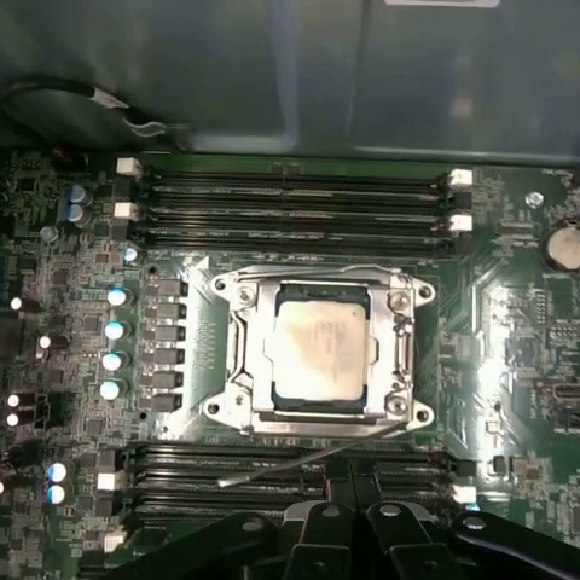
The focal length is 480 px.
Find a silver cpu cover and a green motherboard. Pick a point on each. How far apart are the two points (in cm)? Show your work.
Silver cpu cover: at (320, 337), depth ~ 21.1 cm
Green motherboard: at (522, 377), depth ~ 21.9 cm
Gap across the image ~ 9.4 cm
Depth gap = 21.9 - 21.1 = 0.8 cm
Straight-line distance = sqrt(gap across the image**2 + depth gap**2) = sqrt(9.4**2 + 0.8**2) = 9.4 cm
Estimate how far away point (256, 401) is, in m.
0.210
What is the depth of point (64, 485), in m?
0.206
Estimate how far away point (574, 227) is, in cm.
21.9
